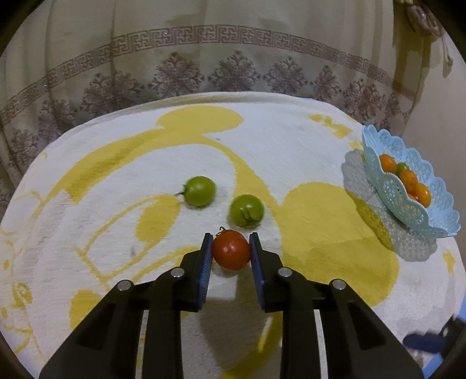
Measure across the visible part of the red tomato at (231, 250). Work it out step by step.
True size ≈ 2.7 cm
Endpoints: (225, 270), (237, 231)
Apparent size = √((237 − 225)² + (270 − 231)²) = 41 px
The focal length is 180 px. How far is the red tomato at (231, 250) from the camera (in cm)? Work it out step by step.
Depth = focal length × true size / apparent size = 180 × 2.7 / 41 = 11.9 cm
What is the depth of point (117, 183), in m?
0.179
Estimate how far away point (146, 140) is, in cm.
23.5
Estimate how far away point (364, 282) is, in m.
0.115
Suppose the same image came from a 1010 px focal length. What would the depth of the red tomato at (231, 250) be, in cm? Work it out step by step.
Depth = focal length × true size / apparent size = 1010 × 2.7 / 41 = 66.5 cm
